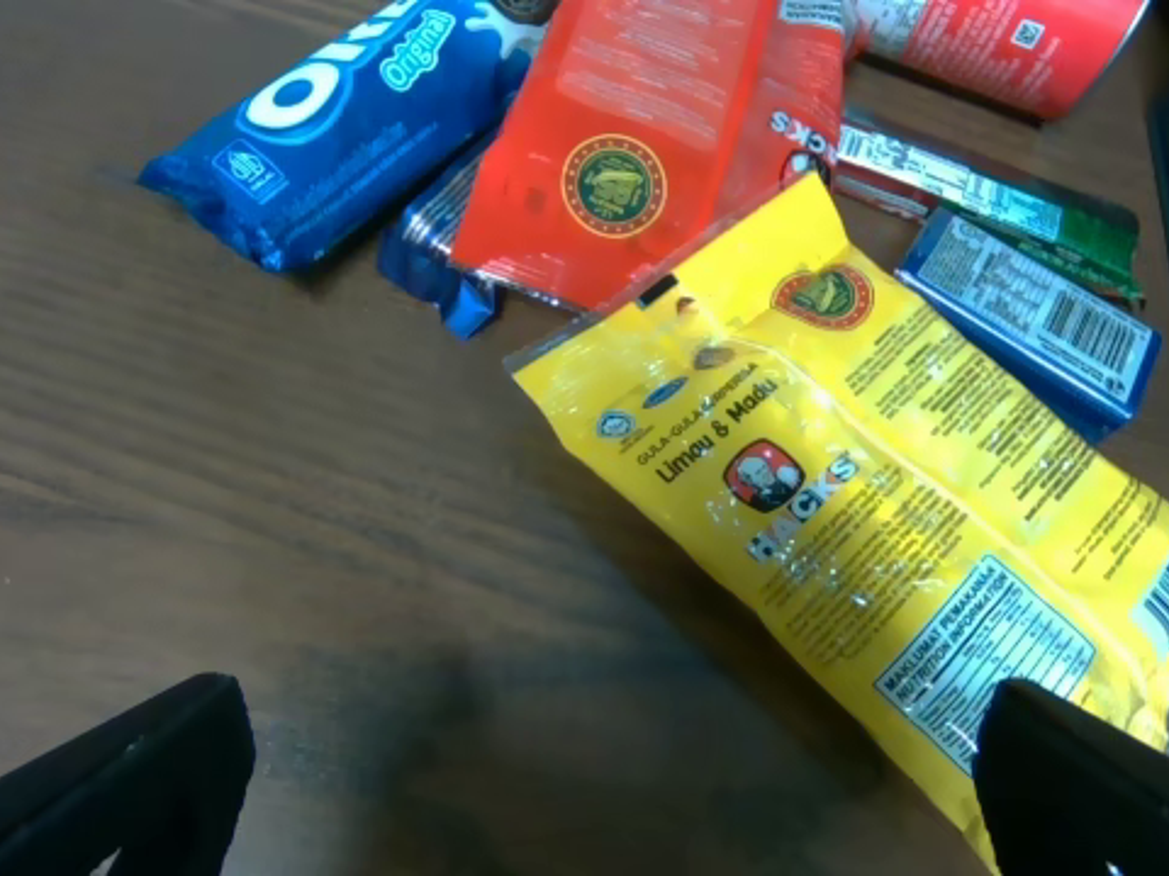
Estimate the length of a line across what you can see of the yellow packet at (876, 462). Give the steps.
True size ≈ 15.7 cm
Opposite edges: (679, 266), (1165, 749)
Size in pixels = sqrt((1165 - 679)^2 + (749 - 266)^2) = 685 px
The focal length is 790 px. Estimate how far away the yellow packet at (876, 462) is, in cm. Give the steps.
Distance from the camera = focal length * true size / size in pixels = 790 * 15.7 / 685 = 18.1 cm
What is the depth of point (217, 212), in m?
0.197
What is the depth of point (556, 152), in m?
0.212
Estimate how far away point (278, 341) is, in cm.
21.4
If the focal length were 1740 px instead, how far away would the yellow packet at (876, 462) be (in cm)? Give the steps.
Distance from the camera = focal length * true size / size in pixels = 1740 * 15.7 / 685 = 39.9 cm
